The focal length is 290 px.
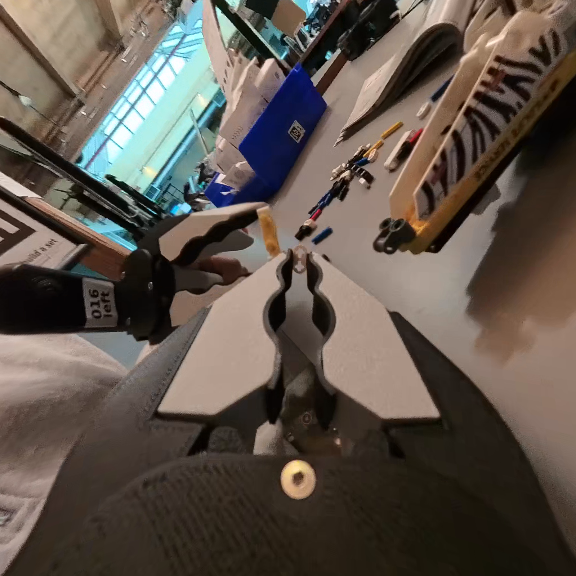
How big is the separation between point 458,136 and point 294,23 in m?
3.078

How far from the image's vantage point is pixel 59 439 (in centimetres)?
20.8

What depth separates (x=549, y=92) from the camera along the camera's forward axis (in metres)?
0.108

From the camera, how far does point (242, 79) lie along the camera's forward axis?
55.1 cm

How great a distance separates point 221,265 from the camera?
0.271 meters

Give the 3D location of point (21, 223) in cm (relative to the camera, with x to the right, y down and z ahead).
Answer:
(-50.4, -12.5, 57.0)

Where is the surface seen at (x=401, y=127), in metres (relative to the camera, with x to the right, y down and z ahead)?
(0.110, -0.156, 0.271)

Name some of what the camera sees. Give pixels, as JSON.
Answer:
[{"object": "small white connector", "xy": [299, 263]}]

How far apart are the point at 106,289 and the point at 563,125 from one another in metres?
0.313

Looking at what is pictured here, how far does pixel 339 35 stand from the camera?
2111 mm

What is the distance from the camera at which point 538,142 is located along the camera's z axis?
0.135 m

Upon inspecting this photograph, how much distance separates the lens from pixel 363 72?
539 mm

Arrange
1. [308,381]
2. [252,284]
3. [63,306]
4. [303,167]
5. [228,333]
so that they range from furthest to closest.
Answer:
1. [303,167]
2. [63,306]
3. [308,381]
4. [252,284]
5. [228,333]

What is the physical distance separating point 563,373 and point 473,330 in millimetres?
31

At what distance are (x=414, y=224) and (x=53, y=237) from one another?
28.09 inches

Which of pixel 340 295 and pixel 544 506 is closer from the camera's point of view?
pixel 544 506

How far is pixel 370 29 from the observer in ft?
1.996

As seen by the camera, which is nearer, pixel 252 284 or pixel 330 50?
pixel 252 284
